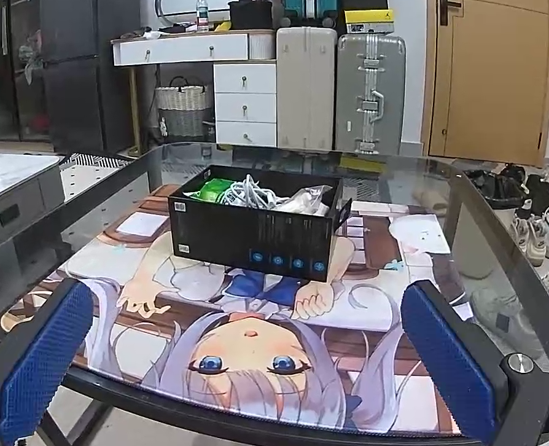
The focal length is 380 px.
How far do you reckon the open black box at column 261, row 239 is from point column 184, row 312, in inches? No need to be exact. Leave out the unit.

4

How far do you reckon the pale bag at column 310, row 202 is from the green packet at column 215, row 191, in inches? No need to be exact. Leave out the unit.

4

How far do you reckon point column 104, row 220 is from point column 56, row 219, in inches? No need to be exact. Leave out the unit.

3

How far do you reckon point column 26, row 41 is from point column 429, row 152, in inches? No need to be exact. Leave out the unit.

113

